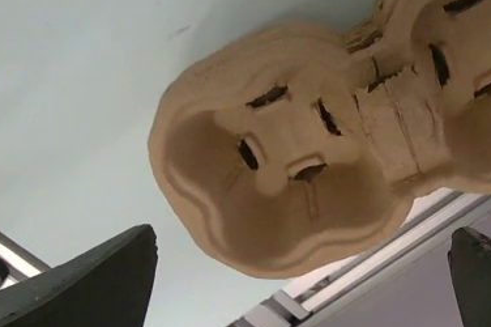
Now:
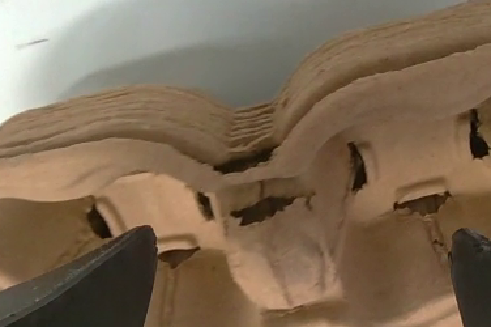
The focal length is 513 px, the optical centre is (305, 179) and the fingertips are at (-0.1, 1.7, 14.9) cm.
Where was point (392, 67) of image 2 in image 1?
out of view
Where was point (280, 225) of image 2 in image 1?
[398, 84]
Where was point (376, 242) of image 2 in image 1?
[467, 124]
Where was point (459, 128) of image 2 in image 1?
out of view
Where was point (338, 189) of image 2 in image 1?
[430, 72]
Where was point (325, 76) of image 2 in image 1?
out of view
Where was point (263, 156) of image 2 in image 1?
[374, 41]
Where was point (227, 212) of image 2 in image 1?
[357, 87]
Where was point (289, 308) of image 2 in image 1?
[412, 172]
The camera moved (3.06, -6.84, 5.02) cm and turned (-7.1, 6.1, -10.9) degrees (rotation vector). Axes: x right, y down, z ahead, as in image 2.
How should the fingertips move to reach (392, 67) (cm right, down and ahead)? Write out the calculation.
Match in image 1: out of view, so can't triangulate
Estimated depth ≈ 13.2 cm
Right of the camera = (x − centre x) × depth ÷ focal length = (392 − 305) × 13.2 ÷ 513 = 2.2 cm
Down from the camera = (y − centre y) × depth ÷ focal length = (67 − 179) × 13.2 ÷ 513 = -2.9 cm
From the fingertips = (right, down, depth) − fingertips = (2.2, -2.9, 13.2) − (-0.1, 1.7, 14.9) = (2.3, -4.6, -1.7) cm
Between the fingers? no
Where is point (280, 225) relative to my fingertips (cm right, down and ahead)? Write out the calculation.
Match in image 1: (398, 84)
Lens distortion: small
With the camera's turn undone = (398, 84) rotated by (7.1, -6.1, 10.9) degrees = (367, 33)
Parallax in y = 33 − 225 = -192 px
Pixels from centre = 33 − 179 = -146 px
Depth = (focal length × move down − pixels from centre × move ahead) ÷ parallax = (513 × (-6.84) − (-146) × 5.02) ÷ (-192) = (-3508.92 − (-732.92)) ÷ (-192) = -2776 ÷ (-192) = 14.5 cm
Right of the camera = (x − centre x) × depth ÷ focal length = (280 − 305) × 14.5 ÷ 513 = -0.7 cm
Down from the camera = (y − centre y) × depth ÷ focal length = (225 − 179) × 14.5 ÷ 513 = 1.3 cm
From the fingertips = (right, down, depth) − fingertips = (-0.7, 1.3, 14.5) − (-0.1, 1.7, 14.9) = (-0.6, -0.4, -0.4) cm
Between the fingers? yes
